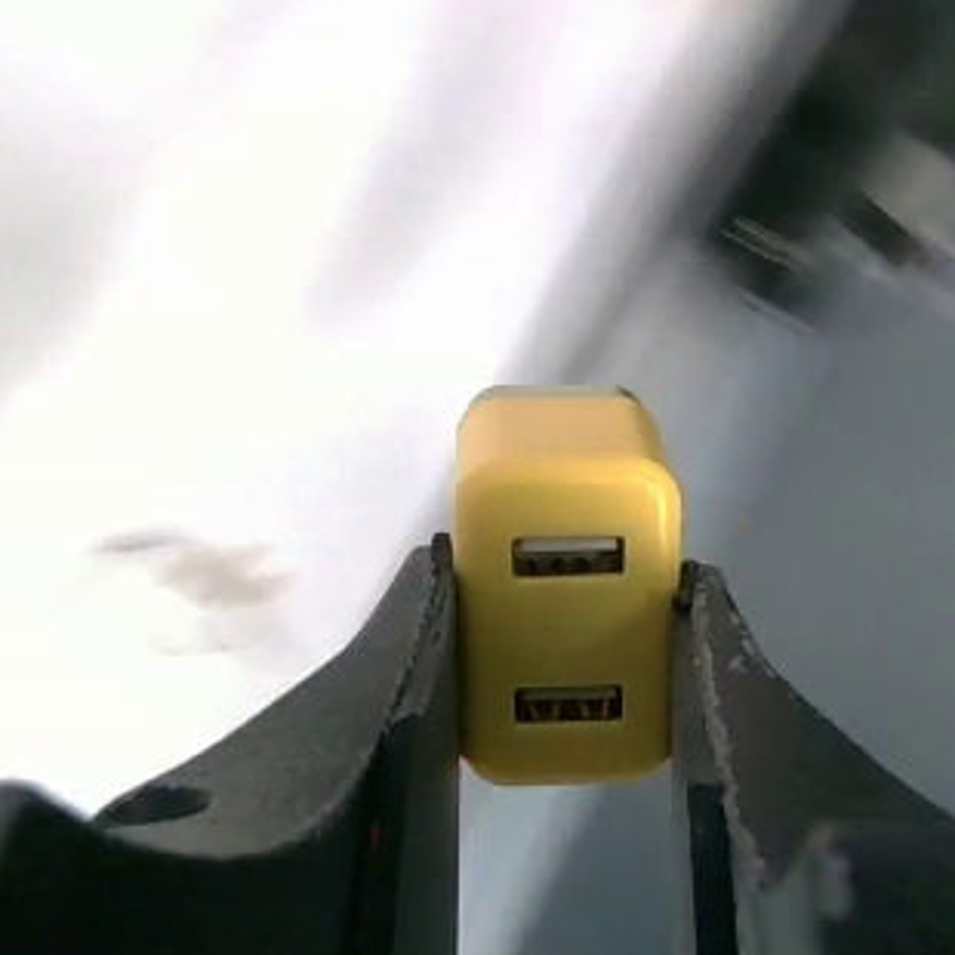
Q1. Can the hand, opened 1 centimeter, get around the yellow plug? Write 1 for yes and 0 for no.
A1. 0

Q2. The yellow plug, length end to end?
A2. about 4.7 centimeters

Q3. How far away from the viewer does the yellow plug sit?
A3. about 13.1 centimeters

